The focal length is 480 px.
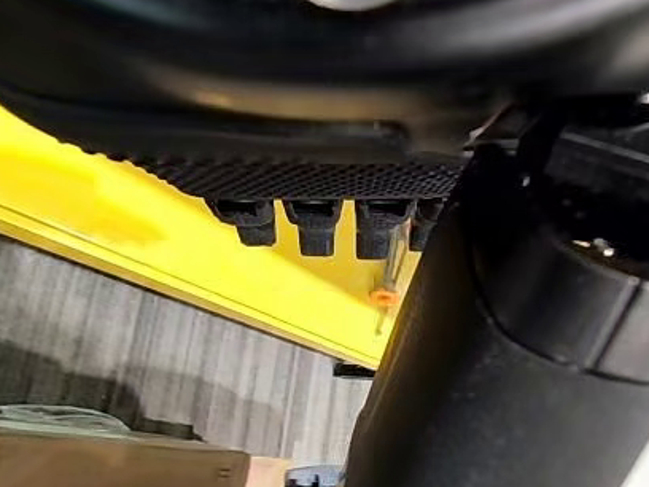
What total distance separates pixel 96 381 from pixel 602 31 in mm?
677

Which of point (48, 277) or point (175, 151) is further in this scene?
point (48, 277)

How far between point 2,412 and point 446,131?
62.6 centimetres

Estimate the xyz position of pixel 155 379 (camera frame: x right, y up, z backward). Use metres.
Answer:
(-0.238, -0.193, -0.677)

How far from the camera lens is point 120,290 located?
2.148 ft

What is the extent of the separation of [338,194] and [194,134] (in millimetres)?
62

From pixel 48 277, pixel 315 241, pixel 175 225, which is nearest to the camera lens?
pixel 315 241

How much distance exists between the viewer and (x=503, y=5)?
0.170 ft

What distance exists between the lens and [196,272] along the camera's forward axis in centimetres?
50.2

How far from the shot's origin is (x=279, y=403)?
0.858 m

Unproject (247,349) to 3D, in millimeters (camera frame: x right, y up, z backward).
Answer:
(-131, -182, -812)

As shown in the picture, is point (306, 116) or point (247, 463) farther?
point (247, 463)

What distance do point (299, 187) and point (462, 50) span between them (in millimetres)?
65

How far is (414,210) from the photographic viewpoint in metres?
0.149

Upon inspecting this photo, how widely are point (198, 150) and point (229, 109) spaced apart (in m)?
0.012

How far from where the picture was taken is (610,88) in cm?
5.5

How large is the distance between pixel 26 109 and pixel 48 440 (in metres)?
0.450

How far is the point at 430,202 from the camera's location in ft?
0.442

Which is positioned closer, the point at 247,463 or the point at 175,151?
the point at 175,151

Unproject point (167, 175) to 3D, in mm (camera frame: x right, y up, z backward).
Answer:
(-36, 15, -115)

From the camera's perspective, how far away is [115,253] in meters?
0.441

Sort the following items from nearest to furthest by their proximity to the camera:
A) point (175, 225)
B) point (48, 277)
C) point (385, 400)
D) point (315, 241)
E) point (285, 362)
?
point (385, 400) < point (315, 241) < point (175, 225) < point (48, 277) < point (285, 362)

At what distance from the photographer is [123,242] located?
446mm
